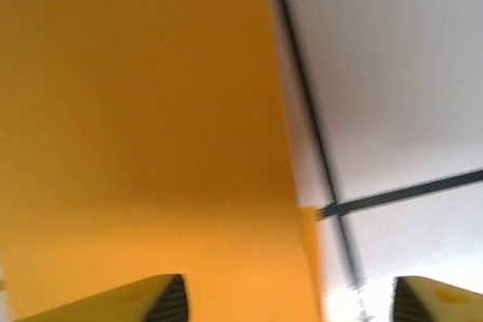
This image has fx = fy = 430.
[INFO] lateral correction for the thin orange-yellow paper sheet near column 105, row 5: left
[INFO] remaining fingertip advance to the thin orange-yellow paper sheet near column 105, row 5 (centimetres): 6.3
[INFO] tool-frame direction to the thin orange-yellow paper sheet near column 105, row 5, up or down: up
